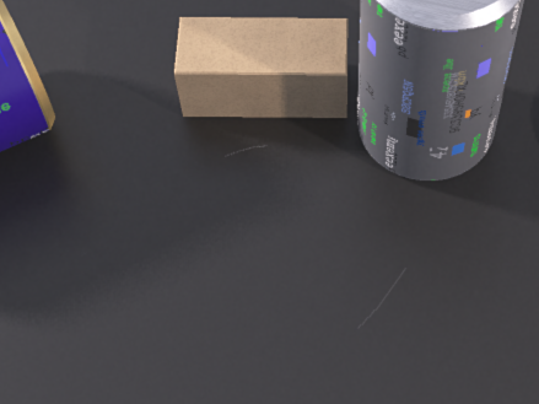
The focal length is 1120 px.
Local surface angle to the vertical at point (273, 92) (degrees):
0
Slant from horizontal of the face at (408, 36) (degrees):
90
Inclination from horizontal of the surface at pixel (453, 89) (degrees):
90
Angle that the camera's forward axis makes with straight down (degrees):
29
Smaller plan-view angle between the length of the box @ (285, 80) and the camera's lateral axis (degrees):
2
